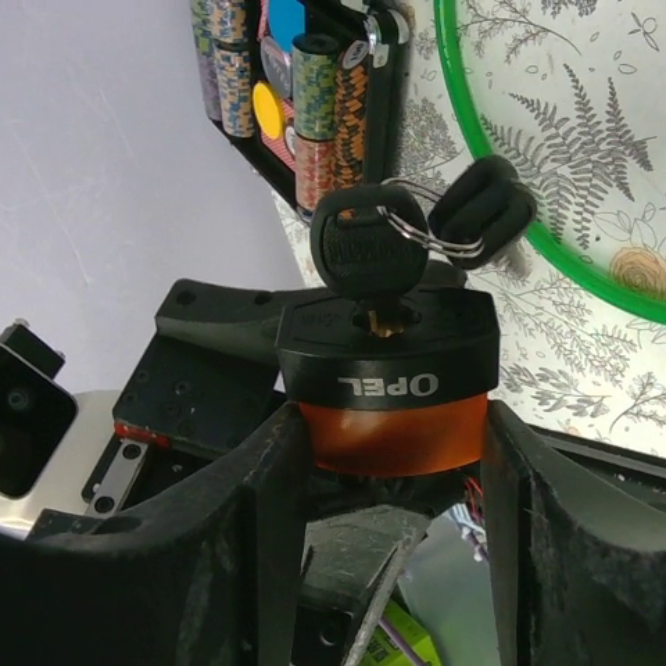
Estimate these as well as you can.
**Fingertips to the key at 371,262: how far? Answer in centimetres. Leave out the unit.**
4.9

